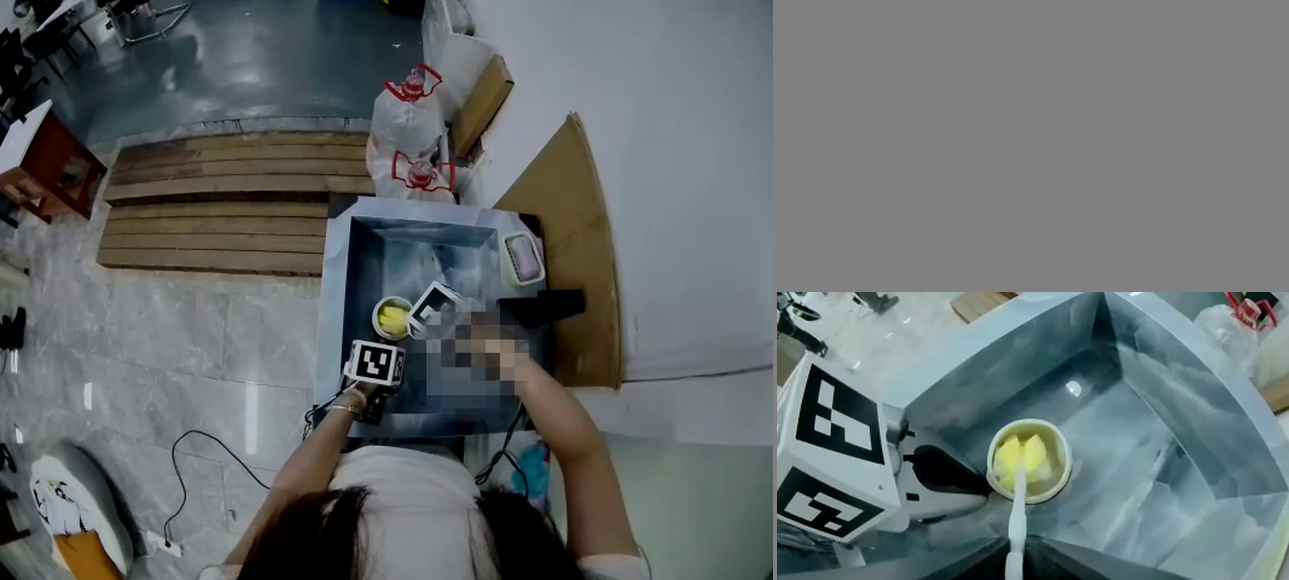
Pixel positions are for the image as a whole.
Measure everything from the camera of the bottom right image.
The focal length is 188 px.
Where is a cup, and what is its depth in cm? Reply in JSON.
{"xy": [1056, 477], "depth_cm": 19.5}
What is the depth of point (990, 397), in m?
0.265
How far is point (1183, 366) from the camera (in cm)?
16.8
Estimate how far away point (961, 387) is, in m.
0.213
